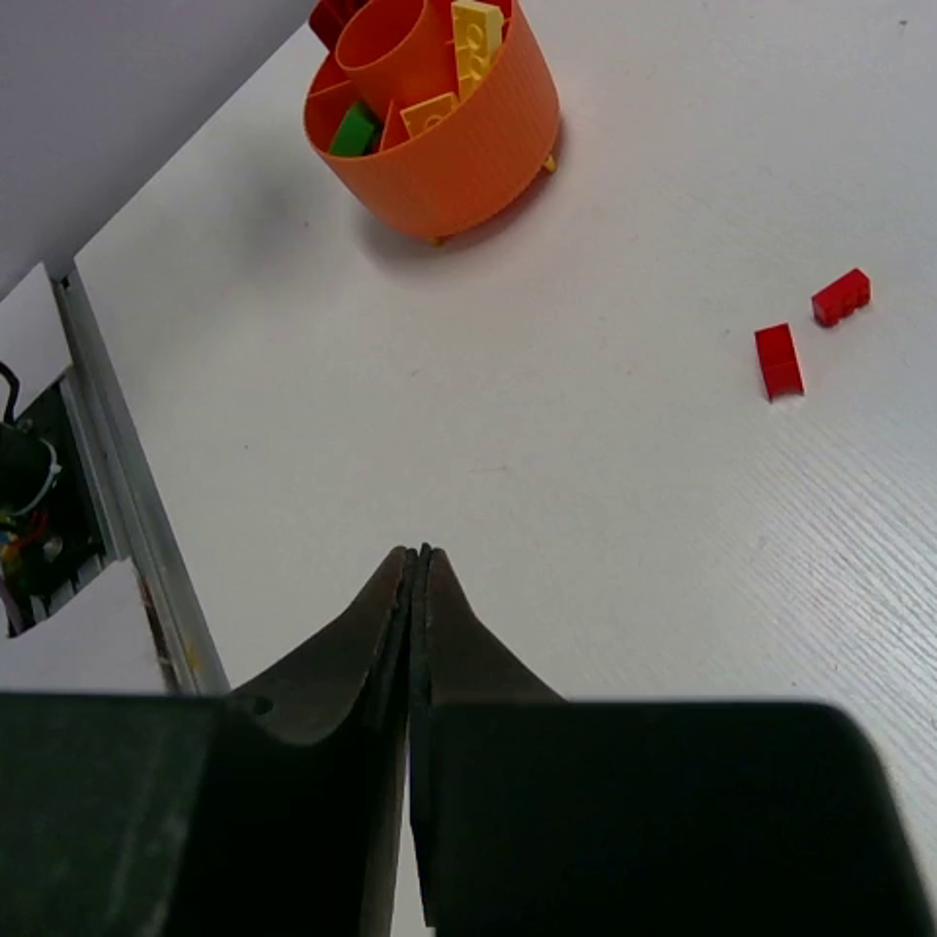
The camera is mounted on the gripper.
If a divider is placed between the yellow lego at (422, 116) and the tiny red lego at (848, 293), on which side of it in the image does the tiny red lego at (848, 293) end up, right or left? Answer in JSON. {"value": "right"}
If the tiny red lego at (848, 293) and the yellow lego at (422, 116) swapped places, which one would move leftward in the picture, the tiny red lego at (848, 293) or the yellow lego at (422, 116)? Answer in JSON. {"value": "the tiny red lego"}
